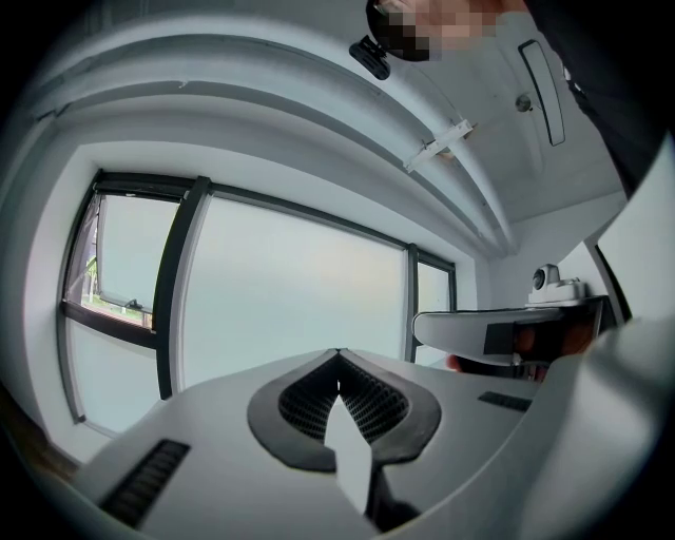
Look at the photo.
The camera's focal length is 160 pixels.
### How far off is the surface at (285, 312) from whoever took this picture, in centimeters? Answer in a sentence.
The surface at (285, 312) is at a depth of 86.9 cm.

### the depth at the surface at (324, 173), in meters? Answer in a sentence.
From where the picture was taken, the surface at (324, 173) is about 0.709 m away.

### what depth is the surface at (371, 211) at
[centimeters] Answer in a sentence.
Along the camera's viewing axis, the surface at (371, 211) is 94.2 cm out.

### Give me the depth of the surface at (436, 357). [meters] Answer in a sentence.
From where the picture was taken, the surface at (436, 357) is about 1.431 m away.

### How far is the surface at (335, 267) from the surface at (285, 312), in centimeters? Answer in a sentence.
A straight line from the surface at (335, 267) to the surface at (285, 312) would be 43.7 cm long.

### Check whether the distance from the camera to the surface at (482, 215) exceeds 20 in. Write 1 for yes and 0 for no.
1

